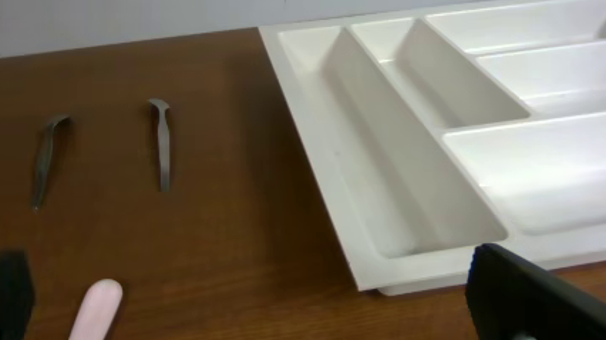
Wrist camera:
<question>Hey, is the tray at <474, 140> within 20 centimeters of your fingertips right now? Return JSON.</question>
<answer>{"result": false}</answer>
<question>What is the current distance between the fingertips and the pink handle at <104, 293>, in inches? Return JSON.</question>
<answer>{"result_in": 8.6}</answer>
